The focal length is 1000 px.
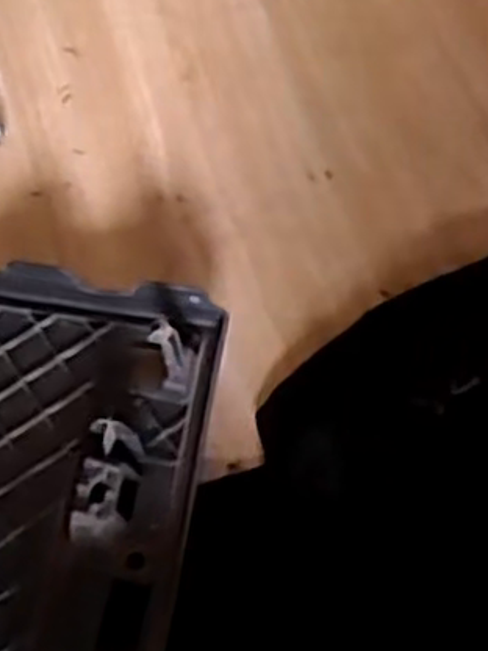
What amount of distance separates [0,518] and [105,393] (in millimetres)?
72

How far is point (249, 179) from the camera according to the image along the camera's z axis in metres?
0.53

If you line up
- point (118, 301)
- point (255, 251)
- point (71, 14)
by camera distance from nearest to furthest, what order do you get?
point (118, 301)
point (255, 251)
point (71, 14)

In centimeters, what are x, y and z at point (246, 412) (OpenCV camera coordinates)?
(0.1, 4.1, 47.5)

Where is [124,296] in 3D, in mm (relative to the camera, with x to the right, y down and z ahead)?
(-56, -13, 460)

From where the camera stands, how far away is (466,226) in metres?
0.52

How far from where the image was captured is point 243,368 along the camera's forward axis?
1.586 feet

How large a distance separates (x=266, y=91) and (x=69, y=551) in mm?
276

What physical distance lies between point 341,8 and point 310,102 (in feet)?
0.22

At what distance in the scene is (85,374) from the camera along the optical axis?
0.46 metres

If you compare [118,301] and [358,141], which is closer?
[118,301]

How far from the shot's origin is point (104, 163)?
528 mm

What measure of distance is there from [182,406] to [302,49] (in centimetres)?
23.4

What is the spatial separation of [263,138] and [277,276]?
8.3cm

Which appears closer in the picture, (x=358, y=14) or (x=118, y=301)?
(x=118, y=301)

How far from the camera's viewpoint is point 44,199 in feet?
1.71

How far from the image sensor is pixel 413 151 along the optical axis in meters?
0.54

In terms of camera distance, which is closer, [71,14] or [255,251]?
[255,251]

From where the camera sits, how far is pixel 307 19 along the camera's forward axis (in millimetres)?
575

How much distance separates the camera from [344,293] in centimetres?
50.6

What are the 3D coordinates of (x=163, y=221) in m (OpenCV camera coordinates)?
(-0.042, -0.054, 0.516)

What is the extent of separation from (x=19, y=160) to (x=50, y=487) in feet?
0.62

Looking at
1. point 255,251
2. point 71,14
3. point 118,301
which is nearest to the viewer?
point 118,301
